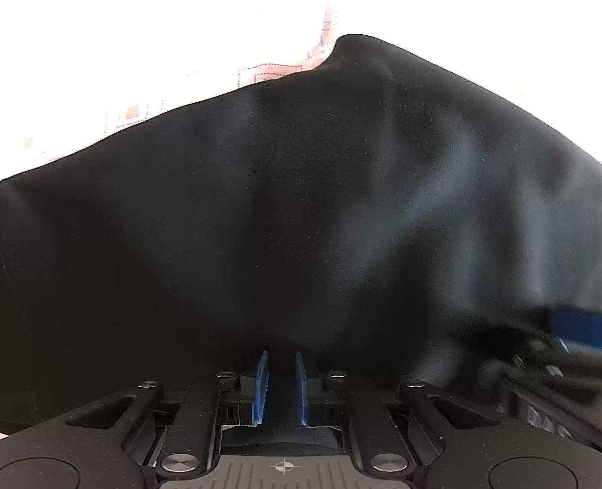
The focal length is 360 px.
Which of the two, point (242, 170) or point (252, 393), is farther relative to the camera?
point (242, 170)

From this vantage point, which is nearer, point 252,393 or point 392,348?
point 252,393

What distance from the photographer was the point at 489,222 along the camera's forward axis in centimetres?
15.8

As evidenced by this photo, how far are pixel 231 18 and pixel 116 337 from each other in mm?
219

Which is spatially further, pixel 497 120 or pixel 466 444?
pixel 497 120

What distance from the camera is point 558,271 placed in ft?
0.54

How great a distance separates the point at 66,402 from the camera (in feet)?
0.44

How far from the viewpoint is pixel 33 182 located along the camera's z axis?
0.16 m

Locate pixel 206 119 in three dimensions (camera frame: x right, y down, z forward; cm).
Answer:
(-4.4, -5.9, 15.5)

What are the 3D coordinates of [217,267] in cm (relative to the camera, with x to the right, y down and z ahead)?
(-3.5, 0.9, 14.8)

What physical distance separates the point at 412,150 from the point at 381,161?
0.02 meters

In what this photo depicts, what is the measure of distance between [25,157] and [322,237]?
20.9 centimetres

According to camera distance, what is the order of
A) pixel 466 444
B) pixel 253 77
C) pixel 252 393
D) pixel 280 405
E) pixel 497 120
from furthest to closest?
pixel 253 77 > pixel 497 120 > pixel 280 405 > pixel 252 393 > pixel 466 444

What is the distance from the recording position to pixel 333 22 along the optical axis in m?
0.21

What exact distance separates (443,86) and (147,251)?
0.16 m

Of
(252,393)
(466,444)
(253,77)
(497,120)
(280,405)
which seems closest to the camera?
(466,444)

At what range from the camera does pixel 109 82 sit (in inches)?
7.87

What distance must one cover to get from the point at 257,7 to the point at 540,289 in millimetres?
257

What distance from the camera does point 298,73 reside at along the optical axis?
162 mm

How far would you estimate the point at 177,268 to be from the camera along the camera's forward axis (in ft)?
0.48

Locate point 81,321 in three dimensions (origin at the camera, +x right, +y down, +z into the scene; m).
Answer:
(-0.105, 0.035, 0.144)

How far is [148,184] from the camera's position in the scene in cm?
15.2

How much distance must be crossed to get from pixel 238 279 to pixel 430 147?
106mm
